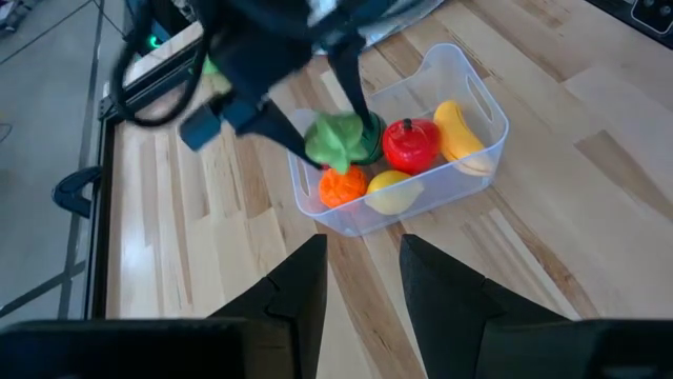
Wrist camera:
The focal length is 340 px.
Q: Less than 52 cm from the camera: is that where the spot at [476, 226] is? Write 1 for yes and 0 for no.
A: 1
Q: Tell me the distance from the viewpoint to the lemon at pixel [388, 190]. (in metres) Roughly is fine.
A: The lemon at pixel [388, 190] sits about 0.29 m away.
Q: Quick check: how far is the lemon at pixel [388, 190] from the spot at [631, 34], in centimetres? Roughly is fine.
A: My estimate is 32 cm.
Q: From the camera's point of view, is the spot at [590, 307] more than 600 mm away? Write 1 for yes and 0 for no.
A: 0
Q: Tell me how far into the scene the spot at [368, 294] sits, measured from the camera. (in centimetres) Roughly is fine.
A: The camera is 33 cm from the spot at [368, 294].
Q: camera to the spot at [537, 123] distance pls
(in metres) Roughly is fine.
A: The camera is 0.35 m from the spot at [537, 123].
